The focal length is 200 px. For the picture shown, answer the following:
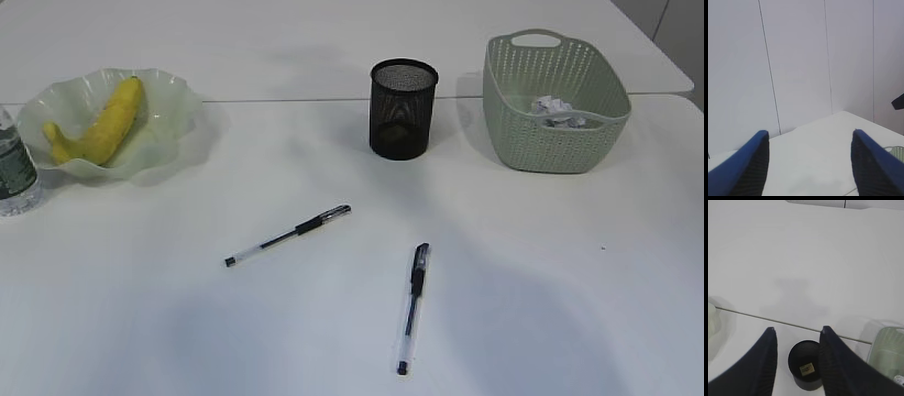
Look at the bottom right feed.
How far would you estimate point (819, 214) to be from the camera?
0.83 m

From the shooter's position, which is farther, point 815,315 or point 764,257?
point 764,257

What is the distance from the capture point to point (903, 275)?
634 mm

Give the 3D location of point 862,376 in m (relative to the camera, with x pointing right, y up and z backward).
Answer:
(0.019, -0.027, -0.071)

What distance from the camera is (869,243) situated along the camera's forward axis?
0.72m

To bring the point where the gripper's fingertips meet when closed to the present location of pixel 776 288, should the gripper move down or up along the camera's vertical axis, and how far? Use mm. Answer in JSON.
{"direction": "up", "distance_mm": 53}

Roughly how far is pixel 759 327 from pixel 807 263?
0.896 feet

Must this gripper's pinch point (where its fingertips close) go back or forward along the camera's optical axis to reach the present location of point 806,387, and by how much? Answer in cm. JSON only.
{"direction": "forward", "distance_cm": 32.1}

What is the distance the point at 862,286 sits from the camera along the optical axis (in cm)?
62.2

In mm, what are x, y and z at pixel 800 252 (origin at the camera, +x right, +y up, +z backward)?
(-21, 165, -720)

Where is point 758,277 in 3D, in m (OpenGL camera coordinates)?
(-0.161, 0.070, -0.670)

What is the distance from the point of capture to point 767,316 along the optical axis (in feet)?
1.93

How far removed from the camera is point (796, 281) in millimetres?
649

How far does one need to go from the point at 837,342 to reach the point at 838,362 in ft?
0.05

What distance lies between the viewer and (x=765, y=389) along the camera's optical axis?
8.5cm

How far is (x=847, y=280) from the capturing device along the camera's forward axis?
0.64 metres

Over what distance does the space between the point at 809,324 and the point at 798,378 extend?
0.18 metres

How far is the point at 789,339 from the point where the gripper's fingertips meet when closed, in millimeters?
434

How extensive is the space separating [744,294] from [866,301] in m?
0.38

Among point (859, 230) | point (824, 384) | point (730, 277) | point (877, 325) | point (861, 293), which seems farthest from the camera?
point (859, 230)

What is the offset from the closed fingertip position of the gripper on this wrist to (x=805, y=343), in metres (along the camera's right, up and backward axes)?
(0.004, -0.078, -0.316)

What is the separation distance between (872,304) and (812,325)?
0.18m

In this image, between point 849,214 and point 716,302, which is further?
point 849,214

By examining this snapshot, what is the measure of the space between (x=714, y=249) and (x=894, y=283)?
2.139ft

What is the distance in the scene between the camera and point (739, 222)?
2.760ft

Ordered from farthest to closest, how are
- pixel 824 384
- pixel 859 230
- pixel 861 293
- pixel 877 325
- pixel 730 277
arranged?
pixel 859 230 → pixel 730 277 → pixel 861 293 → pixel 877 325 → pixel 824 384

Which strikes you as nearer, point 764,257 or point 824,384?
point 824,384
